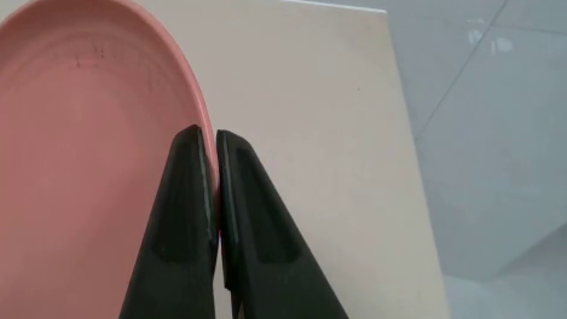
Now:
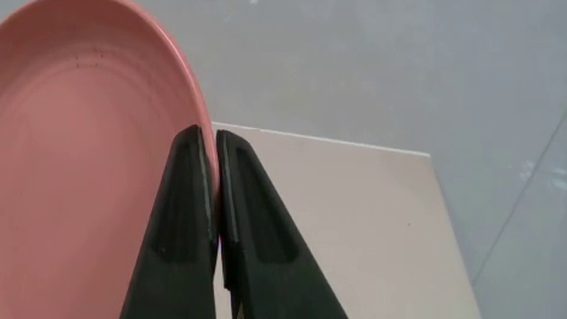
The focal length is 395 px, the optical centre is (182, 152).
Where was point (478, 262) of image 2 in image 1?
[416, 128]
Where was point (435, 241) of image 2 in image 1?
[381, 107]
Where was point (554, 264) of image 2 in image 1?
[484, 124]
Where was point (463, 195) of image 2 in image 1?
[412, 59]
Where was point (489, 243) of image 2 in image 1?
[429, 108]
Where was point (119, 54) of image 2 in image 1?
moved
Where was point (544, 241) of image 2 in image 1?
[481, 102]
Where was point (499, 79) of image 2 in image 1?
out of view
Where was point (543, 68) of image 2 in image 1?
out of view
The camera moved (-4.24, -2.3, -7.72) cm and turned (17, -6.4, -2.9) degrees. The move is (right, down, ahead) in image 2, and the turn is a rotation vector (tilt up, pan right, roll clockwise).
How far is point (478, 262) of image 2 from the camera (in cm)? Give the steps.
Match in image 1: (416, 128)
Lens distortion: small
Corrected for the turn = (416, 128) rotated by (-17, 6.4, 2.9) degrees = (487, 265)
Parallax in x = 487 − 478 = 9 px, too small to triangulate
Depth ≈ 84.0 cm
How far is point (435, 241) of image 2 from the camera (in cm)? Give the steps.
Match in image 1: (381, 107)
Lens distortion: small
Corrected for the turn = (381, 107) rotated by (-17, 6.4, 2.9) degrees = (443, 239)
Parallax in x = 443 − 435 = 8 px, too small to triangulate
Depth ≈ 59.5 cm
